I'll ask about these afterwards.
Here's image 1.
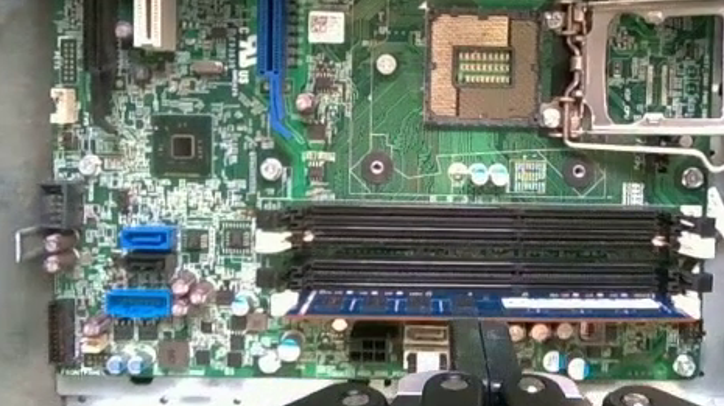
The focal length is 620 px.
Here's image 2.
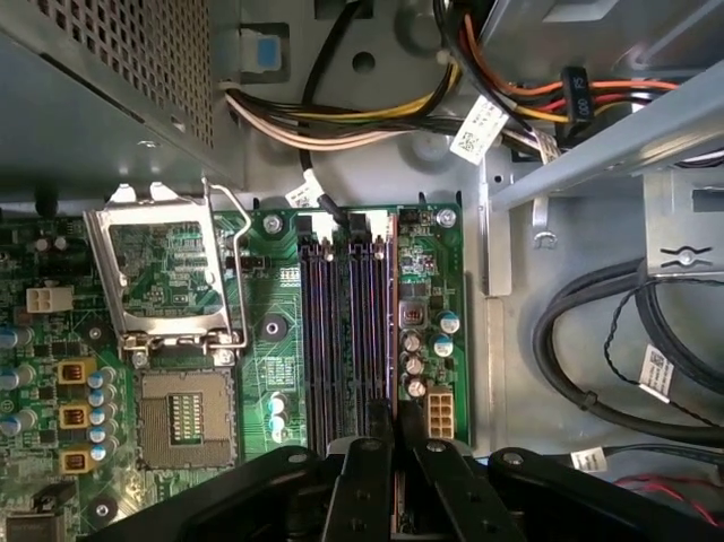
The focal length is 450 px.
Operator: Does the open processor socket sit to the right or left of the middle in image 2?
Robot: Left.
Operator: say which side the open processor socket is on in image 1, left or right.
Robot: Right.
